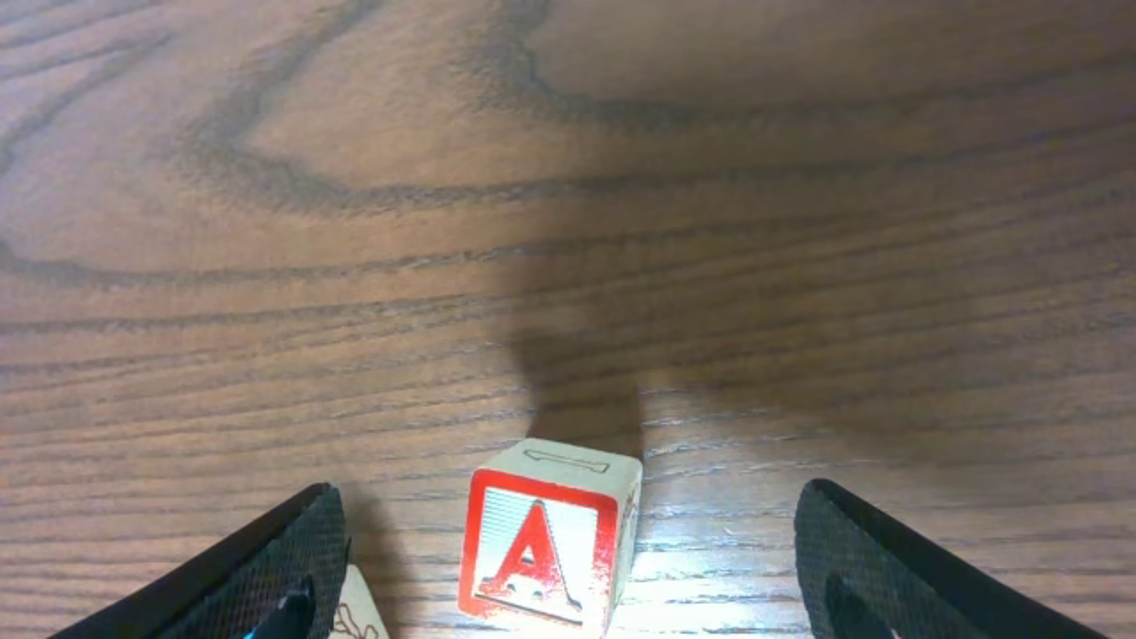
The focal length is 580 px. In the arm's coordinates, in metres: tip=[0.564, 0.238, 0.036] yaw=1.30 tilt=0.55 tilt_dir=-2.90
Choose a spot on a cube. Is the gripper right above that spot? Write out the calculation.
Cube: at (554, 490)
Going straight down, the gripper lands at: (572, 516)
Error right in the image ≈ -0.003 m
Error up in the image ≈ 0.004 m
Image right, in the arm's axes = (cos(yaw), sin(yaw)) = (cos(1.30), sin(1.30)) = (0.267, 0.964)
Image up, in the arm's axes = (-sin(yaw), cos(yaw)) = (-0.964, 0.267)
Move = error right · image right + error up · image up = -0.003 · (0.267, 0.964) + 0.004 · (-0.964, 0.267) = (-0.005, -0.002) m
Goal = tip + move = (0.564, 0.238) + (-0.005, -0.002) = (0.559, 0.236) m
Distance to move = √((-0.005)² + (-0.002)²) = 0.005 m
Lined up (within 0.02 m)? 0.005 < 0.02, so yes
